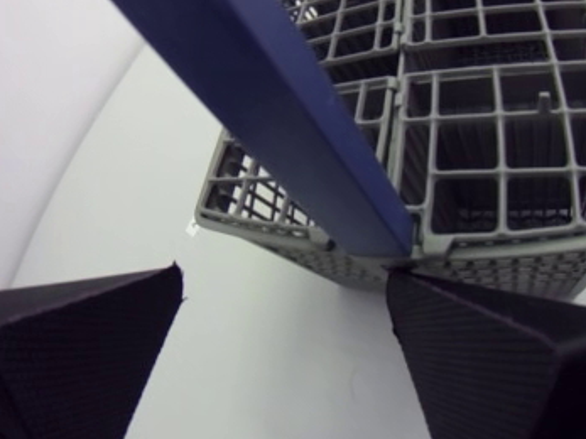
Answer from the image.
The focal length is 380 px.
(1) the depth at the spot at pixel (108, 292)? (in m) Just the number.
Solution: 0.07
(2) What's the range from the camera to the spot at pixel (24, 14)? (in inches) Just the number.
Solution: 16
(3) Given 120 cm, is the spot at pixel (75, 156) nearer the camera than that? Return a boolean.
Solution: True
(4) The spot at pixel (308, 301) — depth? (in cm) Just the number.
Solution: 24
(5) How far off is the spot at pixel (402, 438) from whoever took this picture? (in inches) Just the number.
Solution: 7
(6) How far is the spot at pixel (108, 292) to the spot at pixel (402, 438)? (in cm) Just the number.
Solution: 18
